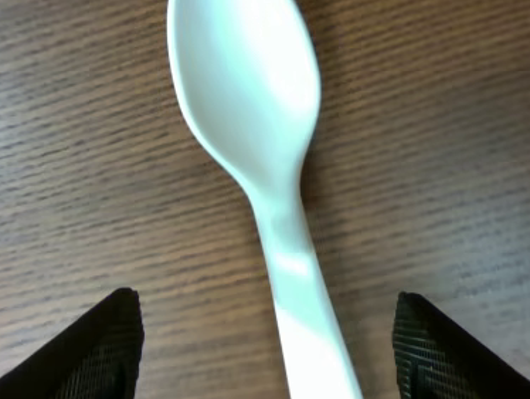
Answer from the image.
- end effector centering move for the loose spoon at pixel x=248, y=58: left 0 cm and up 5 cm
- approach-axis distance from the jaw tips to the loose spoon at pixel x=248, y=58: 3 cm
